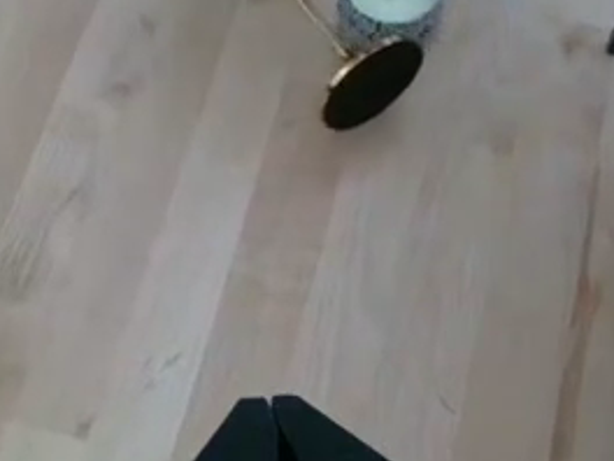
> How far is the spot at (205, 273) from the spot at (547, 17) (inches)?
10.7 inches
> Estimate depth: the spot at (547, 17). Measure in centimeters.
51.2 centimeters
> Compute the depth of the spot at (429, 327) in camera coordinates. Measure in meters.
0.424 meters
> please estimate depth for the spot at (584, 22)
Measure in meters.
0.511 meters
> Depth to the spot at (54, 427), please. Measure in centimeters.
39.0 centimeters
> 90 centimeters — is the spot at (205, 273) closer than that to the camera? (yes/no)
Yes
